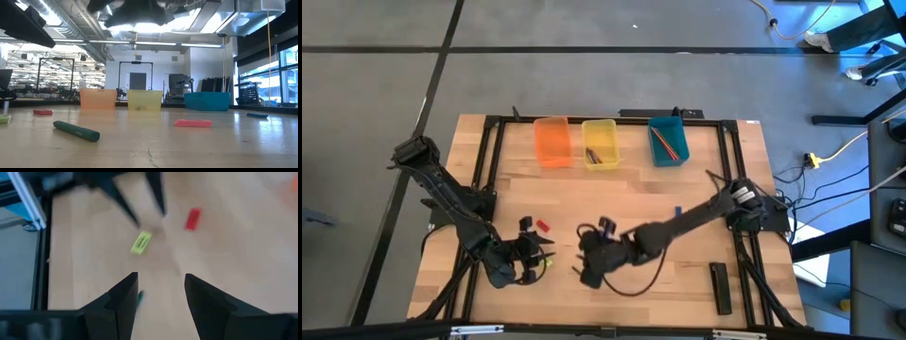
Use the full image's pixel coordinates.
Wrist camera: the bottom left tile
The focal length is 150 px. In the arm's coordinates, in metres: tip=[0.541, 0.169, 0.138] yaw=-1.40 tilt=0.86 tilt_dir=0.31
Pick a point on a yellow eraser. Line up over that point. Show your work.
Yellow eraser: pixel (140, 242)
Spot straight below the gripper: (169, 310)
Gap right in the image ≈ -0.046 m
Gap up in the image ≈ 0.123 m
Image right, in the arm's axes = (cos(yaw), sin(yaw)) = (cos(-1.40), sin(-1.40)) = (0.170, -0.985)
Image up, in the arm's axes = (-sin(yaw), cos(yaw)) = (0.985, 0.170)
Move = gap right × image right + gap up × image up = -0.046 × (0.170, -0.985) + 0.123 × (0.985, 0.170) = (0.113, 0.066) m
Target = tip + move = (0.541, 0.169) + (0.113, 0.066) = (0.654, 0.235) m
Distance to move = √(0.113² + 0.066²) = 0.131 m
Lined up to begin with (within 0.02 m)? 0.131 ≥ 0.02, so no
